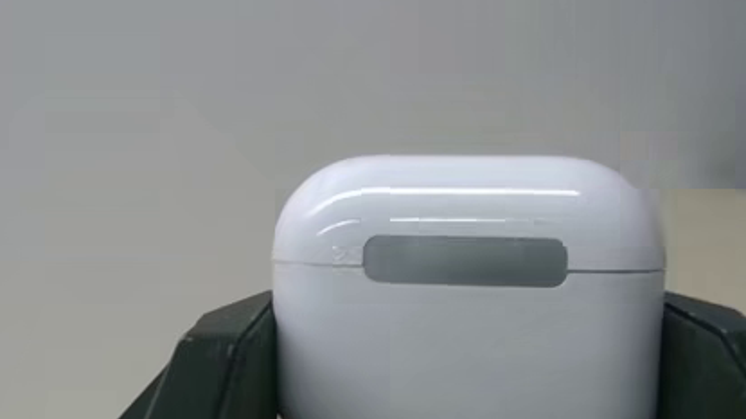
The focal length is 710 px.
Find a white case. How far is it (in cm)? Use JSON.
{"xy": [468, 303], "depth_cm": 8.6}
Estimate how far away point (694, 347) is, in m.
0.081
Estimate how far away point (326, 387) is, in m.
0.088
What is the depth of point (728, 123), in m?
0.863
